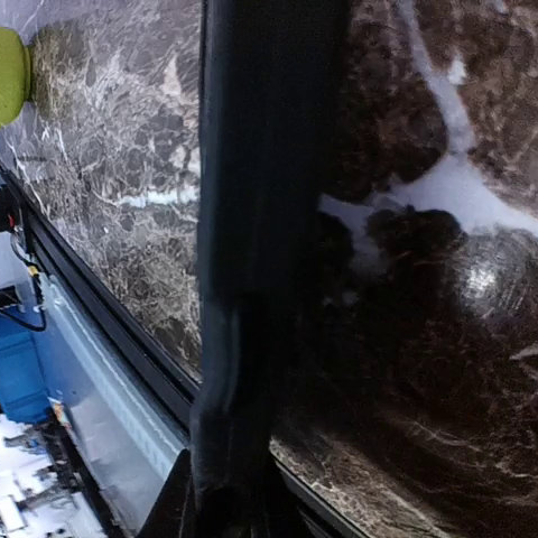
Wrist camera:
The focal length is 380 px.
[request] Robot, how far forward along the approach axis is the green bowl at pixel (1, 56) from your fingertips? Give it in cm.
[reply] 23.7 centimeters along the approach axis.
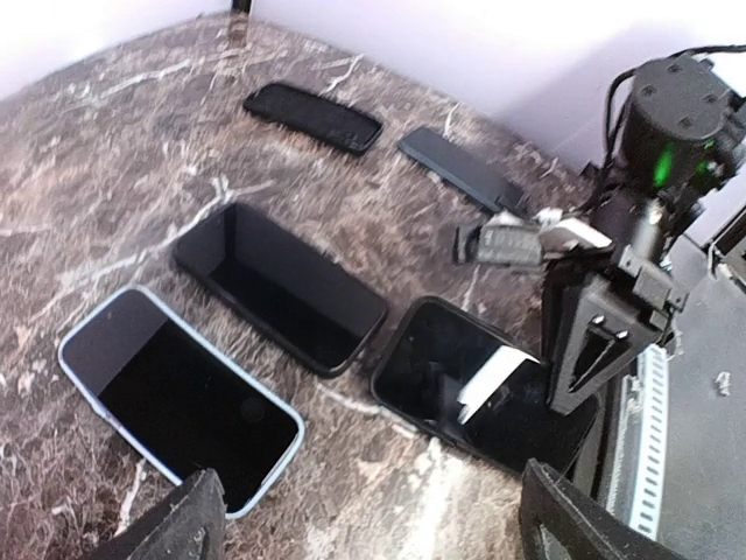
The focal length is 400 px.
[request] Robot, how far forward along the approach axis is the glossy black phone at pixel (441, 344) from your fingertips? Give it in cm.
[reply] 14.7 centimeters along the approach axis.
